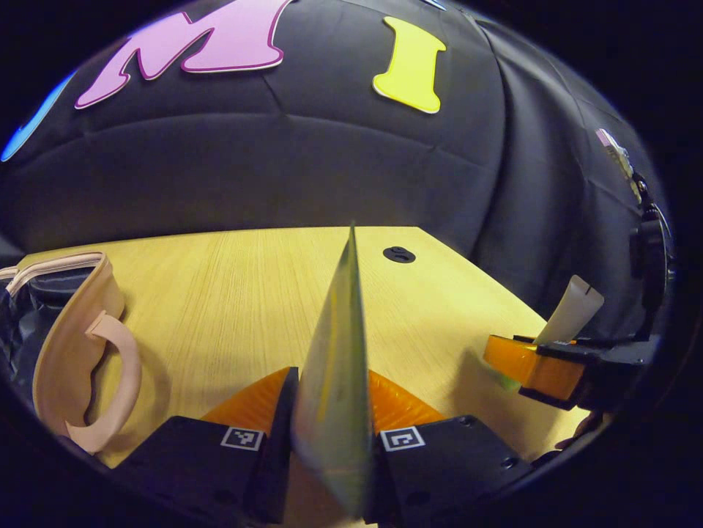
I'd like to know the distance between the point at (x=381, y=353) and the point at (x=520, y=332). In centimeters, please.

19.9

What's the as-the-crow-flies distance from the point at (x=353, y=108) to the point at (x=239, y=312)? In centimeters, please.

36.4

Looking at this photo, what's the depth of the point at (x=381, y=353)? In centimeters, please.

19.5

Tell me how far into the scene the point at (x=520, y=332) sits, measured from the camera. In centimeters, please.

23.5

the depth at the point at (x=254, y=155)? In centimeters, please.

29.4

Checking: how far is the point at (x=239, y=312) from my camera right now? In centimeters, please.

21.2

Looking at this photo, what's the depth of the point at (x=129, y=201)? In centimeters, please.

24.2

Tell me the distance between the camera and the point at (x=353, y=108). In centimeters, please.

29.5

